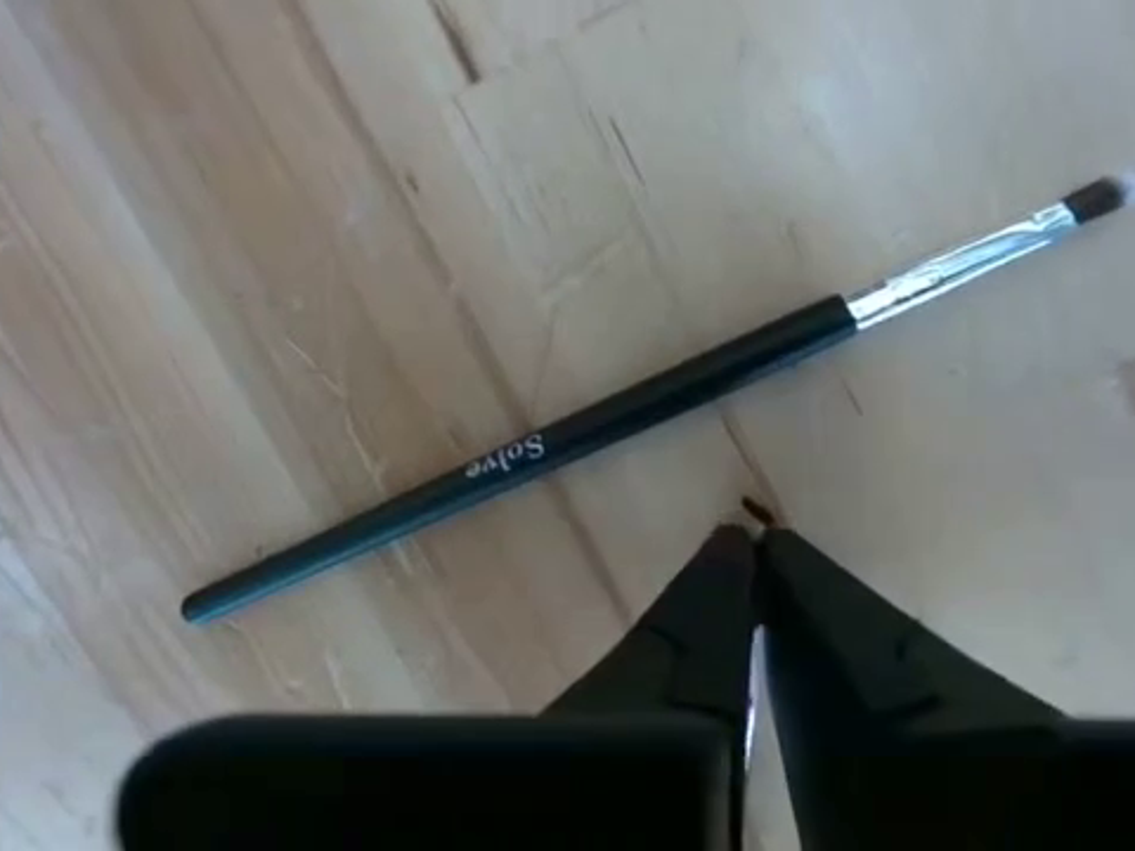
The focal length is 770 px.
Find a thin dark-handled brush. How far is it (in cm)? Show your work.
Position in the image: (637, 403)
Edge pixels: (182, 613), (1133, 185)
Size in pixels = √((1133 − 182)² + (613 − 185)²) = 1043 px
Actual size ≈ 14.0 cm
Distance = focal length × actual size ÷ size in pixels = 770 × 14.0 ÷ 1043 = 10.3 cm
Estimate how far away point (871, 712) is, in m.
0.060
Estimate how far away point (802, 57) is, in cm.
9.2
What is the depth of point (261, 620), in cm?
11.1
